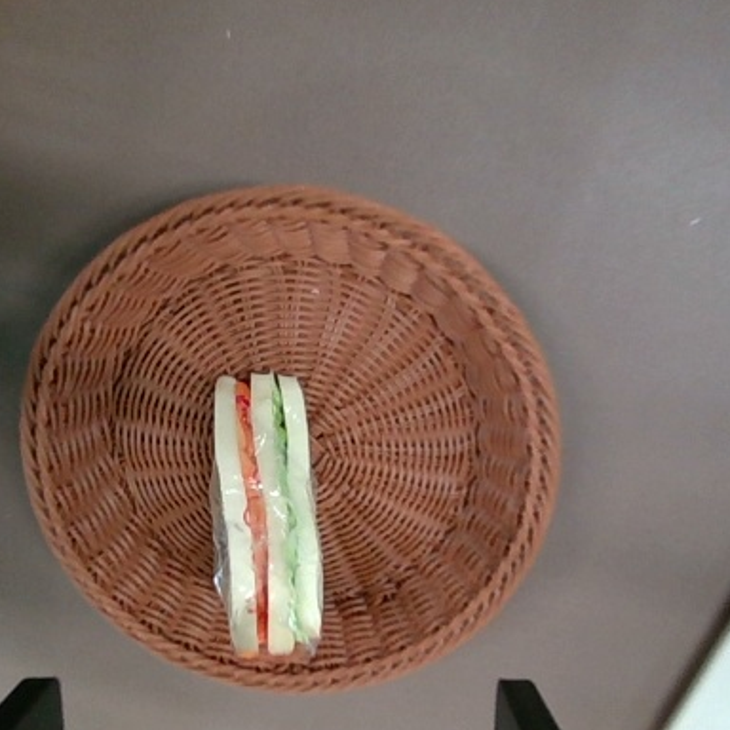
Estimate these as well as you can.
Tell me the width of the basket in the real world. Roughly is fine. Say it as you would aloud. eleven inches
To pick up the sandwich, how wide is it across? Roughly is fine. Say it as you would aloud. two inches
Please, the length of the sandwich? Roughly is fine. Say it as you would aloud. six inches
